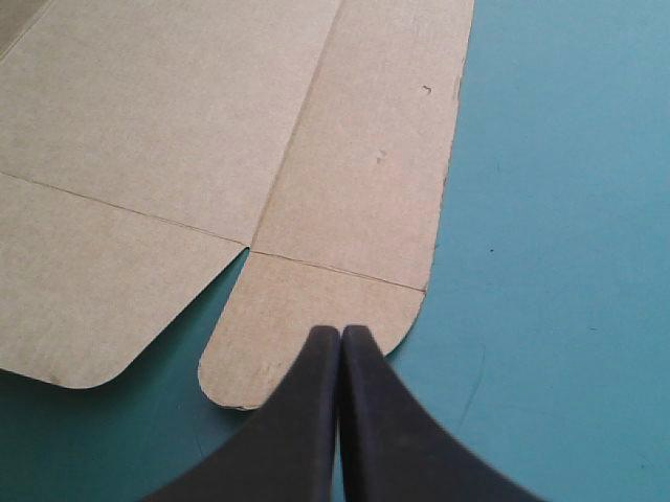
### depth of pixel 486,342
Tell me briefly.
242 millimeters or so.

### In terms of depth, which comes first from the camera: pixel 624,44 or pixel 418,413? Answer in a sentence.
Pretty sure it's pixel 418,413.

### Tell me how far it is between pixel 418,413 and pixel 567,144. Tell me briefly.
Looks like 268 millimeters.

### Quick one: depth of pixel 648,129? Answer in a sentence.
Pixel 648,129 sits about 313 millimeters away.

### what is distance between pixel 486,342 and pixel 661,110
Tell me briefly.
197 millimeters or so.

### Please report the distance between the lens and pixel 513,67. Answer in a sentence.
Its depth is about 337 millimeters.

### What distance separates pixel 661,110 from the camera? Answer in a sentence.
That's 320 millimeters.

